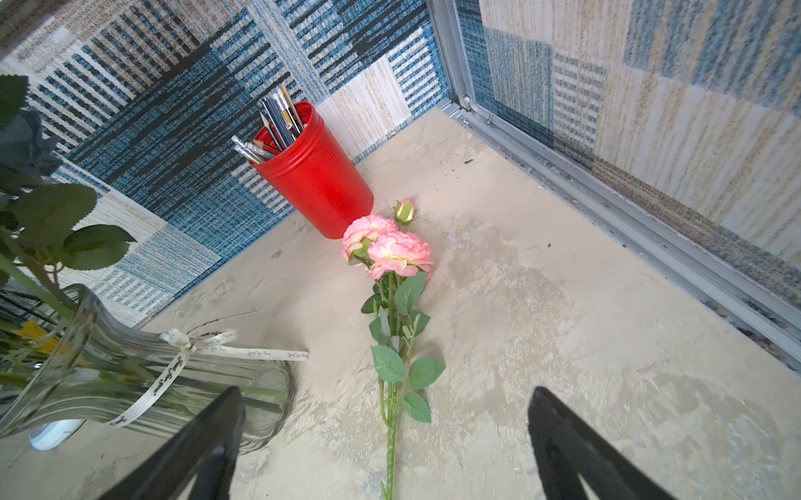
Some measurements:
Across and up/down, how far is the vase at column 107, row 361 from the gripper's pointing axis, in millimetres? Move 203 millimetres to the left and 66 millimetres down.
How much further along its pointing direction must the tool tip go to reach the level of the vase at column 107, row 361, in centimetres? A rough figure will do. 8 centimetres forward.
